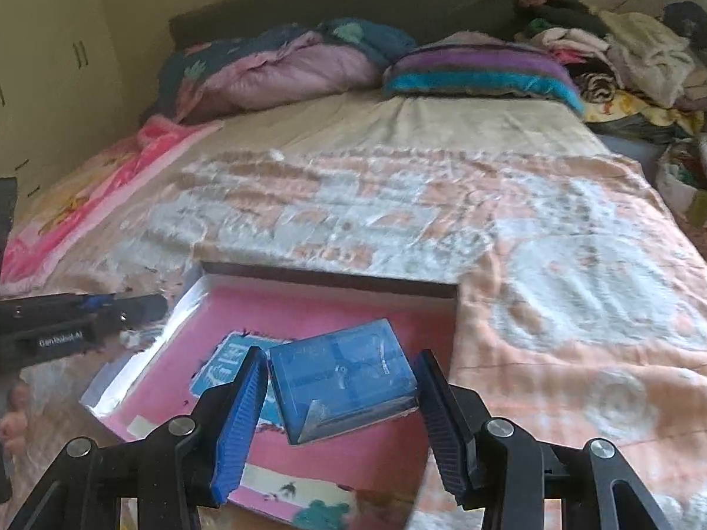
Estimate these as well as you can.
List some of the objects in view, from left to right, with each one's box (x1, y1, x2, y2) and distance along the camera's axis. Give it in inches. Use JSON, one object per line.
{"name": "pink blanket", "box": [1, 115, 221, 296], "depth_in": 31.0}
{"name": "pink blanket", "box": [177, 32, 382, 122], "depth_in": 45.3}
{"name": "striped pillow", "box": [384, 32, 584, 115], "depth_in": 36.4}

